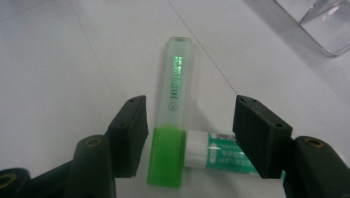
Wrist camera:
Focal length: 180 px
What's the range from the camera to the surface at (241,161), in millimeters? 111 millimeters
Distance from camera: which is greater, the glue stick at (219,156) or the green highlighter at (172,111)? the green highlighter
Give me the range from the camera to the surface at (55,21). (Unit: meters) 0.186 meters
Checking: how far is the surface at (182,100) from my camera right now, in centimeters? 13.7 centimeters
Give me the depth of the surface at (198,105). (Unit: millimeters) 149 millimeters
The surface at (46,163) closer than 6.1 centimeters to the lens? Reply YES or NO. NO
